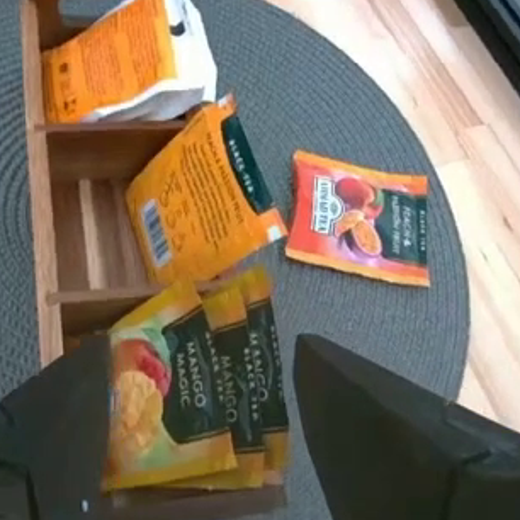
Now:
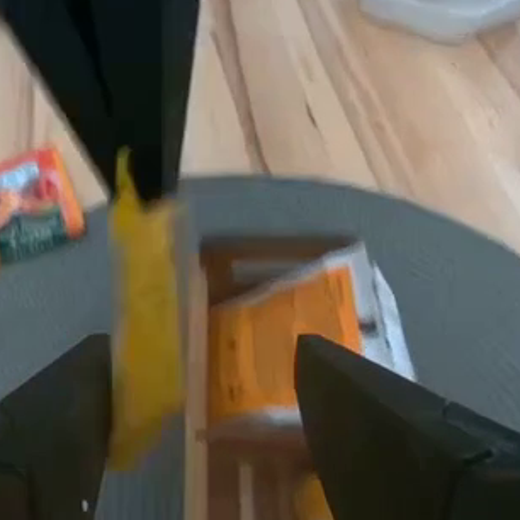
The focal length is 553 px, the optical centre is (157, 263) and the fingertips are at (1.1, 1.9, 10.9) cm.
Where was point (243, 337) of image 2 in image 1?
[73, 58]
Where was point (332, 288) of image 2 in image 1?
[147, 3]
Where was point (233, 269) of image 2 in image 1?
[62, 6]
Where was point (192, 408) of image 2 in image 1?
[30, 111]
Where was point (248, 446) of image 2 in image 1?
[85, 155]
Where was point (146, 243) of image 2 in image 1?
out of view
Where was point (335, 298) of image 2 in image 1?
[150, 10]
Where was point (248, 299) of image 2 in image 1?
[77, 32]
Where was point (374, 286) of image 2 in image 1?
[183, 2]
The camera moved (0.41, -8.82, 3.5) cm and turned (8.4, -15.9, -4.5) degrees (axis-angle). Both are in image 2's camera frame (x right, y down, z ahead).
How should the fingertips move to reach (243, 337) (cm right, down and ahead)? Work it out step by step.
Same point in image 1: (73, 58)
Lens distortion: small
With the camera's turn undone = (73, 58) rotated by (-8.4, 15.9, 4.5) degrees = (240, 147)
Disparity in y = 147 - 337 = -190 px
Pixels from centre = 147 - 263 = -116 px
Depth = (focal length × move down - pixels from centre × move ahead) / disparity = (553 × (-8.82) - (-116) × 3.5) / (-190) = (-4877.46 - (-406)) / (-190) = -4471.46 / (-190) = 23.5 cm
Right of the camera = (x - centre x) × depth / focal length = (243 - 157) × 23.5 / 553 = 3.7 cm
Down from the camera = (y - centre y) × depth / focal length = (337 - 263) × 23.5 / 553 = 3.1 cm
From the fingertips = (right, down, depth) - fingertips = (3.7, 3.1, 23.5) - (1.1, 1.9, 10.9) = (2.6, 1.2, 12.6) cm
Between the fingers? no
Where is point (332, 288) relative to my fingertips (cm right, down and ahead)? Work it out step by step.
Same point in image 1: (147, 3)
Lens distortion: small
With the camera's turn undone = (147, 3) rotated by (-8.4, 15.9, 4.5) degrees = (317, 95)
Disparity in y = 95 - 288 = -193 px
Pixels from centre = 95 - 263 = -168 px
Depth = (focal length × move down - pixels from centre × move ahead) / disparity = (553 × (-8.82) - (-168) × 3.5) / (-193) = (-4877.46 - (-588)) / (-193) = -4289.46 / (-193) = 22.2 cm
Right of the camera = (x - centre x) × depth / focal length = (332 - 157) × 22.2 / 553 = 7.0 cm
Down from the camera = (y - centre y) × depth / focal length = (288 - 263) × 22.2 / 553 = 1.0 cm
From the fingertips = (right, down, depth) - fingertips = (7.0, 1.0, 22.2) - (1.1, 1.9, 10.9) = (5.9, -0.9, 11.3) cm
Between the fingers? no
